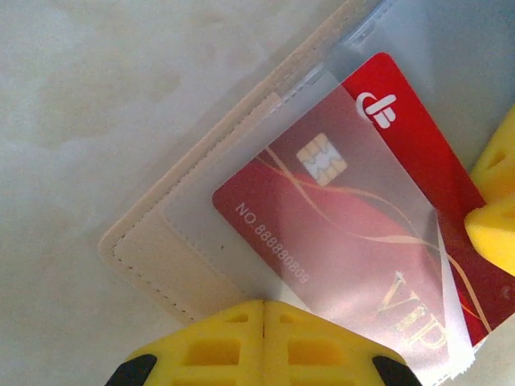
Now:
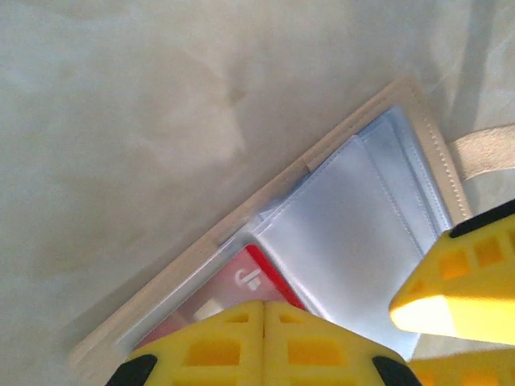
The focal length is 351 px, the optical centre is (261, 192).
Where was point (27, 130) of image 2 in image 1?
out of view
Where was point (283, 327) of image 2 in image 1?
on the gripper
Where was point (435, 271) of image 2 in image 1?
moved
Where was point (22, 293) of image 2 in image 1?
[27, 167]
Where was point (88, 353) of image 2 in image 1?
[120, 254]
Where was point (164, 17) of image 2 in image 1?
out of view
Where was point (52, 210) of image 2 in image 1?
[53, 49]
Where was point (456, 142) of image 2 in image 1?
out of view
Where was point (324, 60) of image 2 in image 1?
out of view
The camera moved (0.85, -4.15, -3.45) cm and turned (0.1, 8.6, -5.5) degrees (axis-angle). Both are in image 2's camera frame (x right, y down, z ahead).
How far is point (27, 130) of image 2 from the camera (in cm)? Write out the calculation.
Match in image 1: out of view, so can't triangulate
Depth ≈ 9.8 cm
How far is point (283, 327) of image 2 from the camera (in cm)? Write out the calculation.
Match in image 1: it moves with the camera, so can't triangulate
Depth ≈ 7.6 cm
